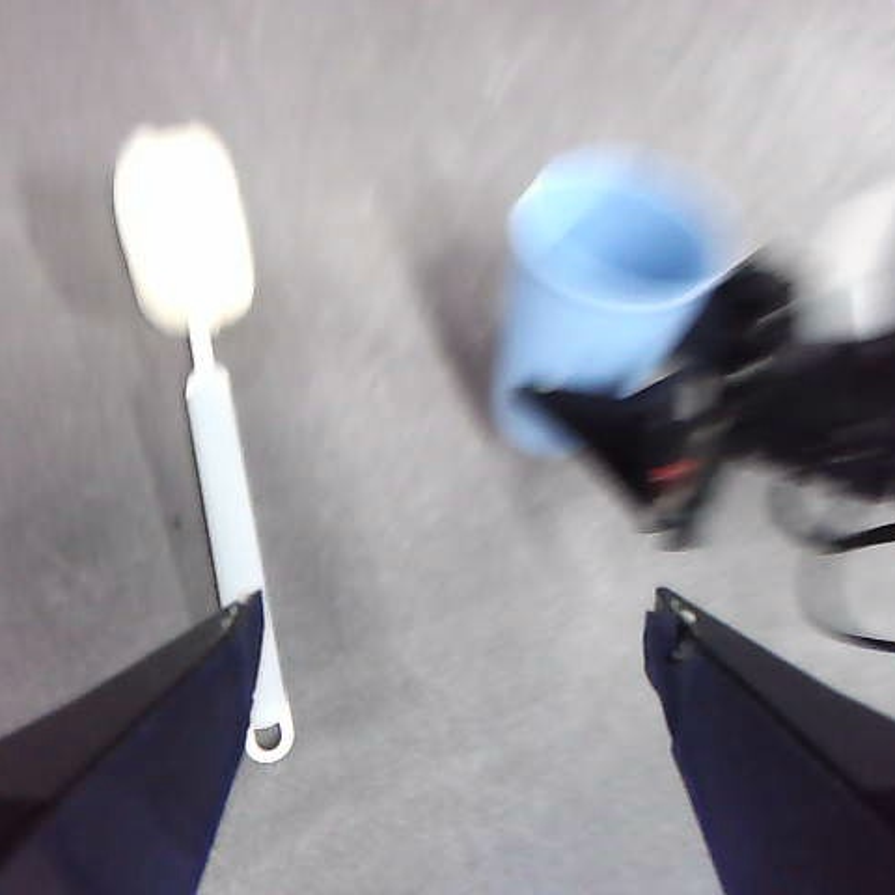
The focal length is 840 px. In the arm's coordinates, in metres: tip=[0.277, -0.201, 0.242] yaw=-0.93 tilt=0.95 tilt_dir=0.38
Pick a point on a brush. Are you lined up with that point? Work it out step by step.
Brush: at (222, 485)
Where the gripper would land if lowered vertically: (250, 827)
Error right in the image ≈ -0.032 m
Error up in the image ≈ 0.128 m
Image right, in the arm's axes = (cos(yaw), sin(yaw)) = (cos(-0.93), sin(-0.93)) = (0.598, -0.802)
Image up, in the arm's axes = (-sin(yaw), cos(yaw)) = (0.802, 0.598)
Move = error right * image right + error up * image up = -0.032 * (0.598, -0.802) + 0.128 * (0.802, 0.598) = (0.084, 0.102) m
New position = tip + move = (0.277, -0.201) + (0.084, 0.102) = (0.361, -0.099) m
Distance to move = sqrt(0.084^2 + 0.102^2) = 0.132 m
Lined up (within 0.02 m)? 0.132 >= 0.02, so no
